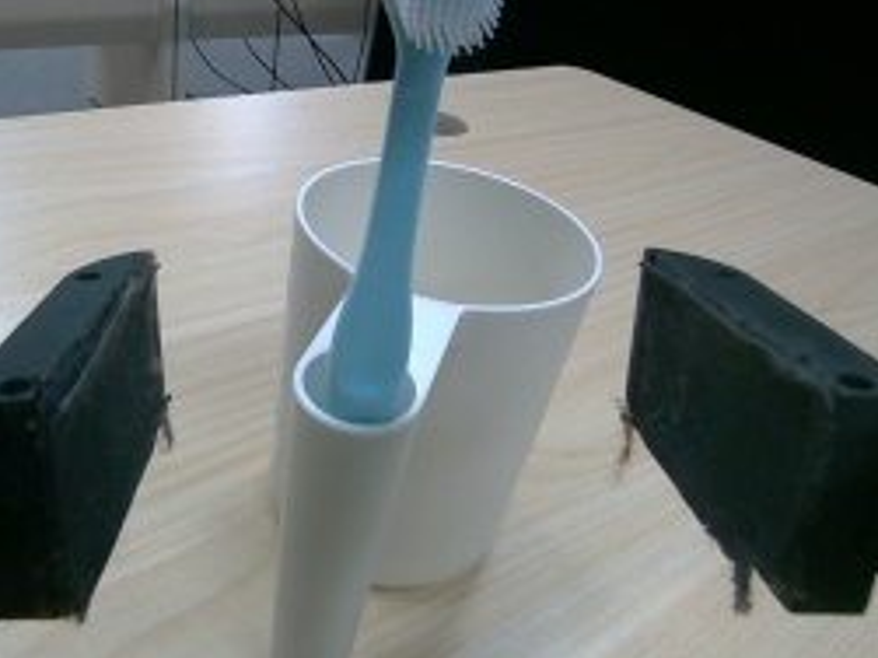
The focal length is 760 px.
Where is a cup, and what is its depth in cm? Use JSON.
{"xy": [379, 544], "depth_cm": 13.9}
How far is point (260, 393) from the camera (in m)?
0.27
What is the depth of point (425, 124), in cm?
9.6
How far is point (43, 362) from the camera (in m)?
0.07
